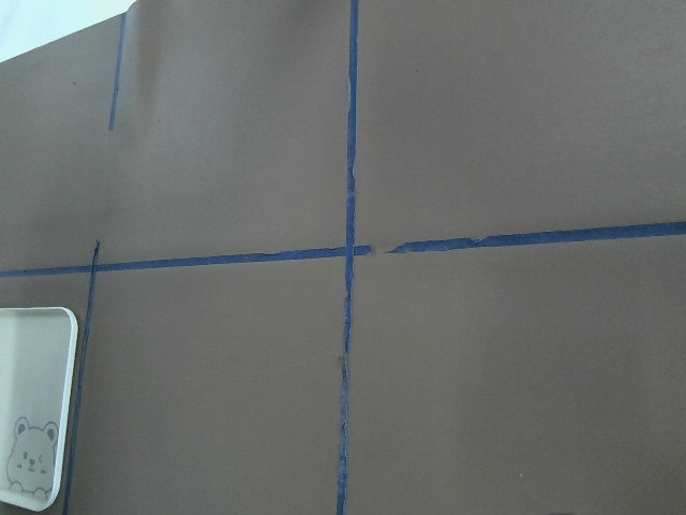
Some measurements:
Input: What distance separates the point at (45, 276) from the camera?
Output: 0.742 metres
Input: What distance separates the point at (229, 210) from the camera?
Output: 0.598 metres
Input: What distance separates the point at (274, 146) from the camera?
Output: 0.584 metres
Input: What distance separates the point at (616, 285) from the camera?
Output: 0.398 metres
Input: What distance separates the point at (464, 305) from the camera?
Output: 0.451 metres
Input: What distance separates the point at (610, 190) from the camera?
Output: 0.412 metres
